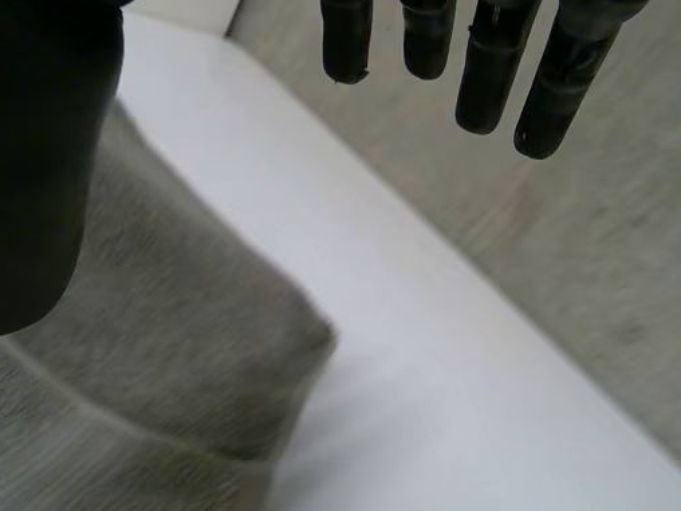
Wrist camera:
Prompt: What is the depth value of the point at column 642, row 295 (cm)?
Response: 58.0 centimeters

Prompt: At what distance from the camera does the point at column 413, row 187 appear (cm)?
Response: 74.0 centimeters

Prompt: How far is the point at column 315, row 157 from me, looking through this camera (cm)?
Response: 70.0 centimeters

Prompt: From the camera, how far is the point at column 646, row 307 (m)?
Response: 0.578 meters

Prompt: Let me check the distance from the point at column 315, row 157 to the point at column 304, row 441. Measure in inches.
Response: 17.5 inches

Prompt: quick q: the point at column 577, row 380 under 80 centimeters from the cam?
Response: Yep

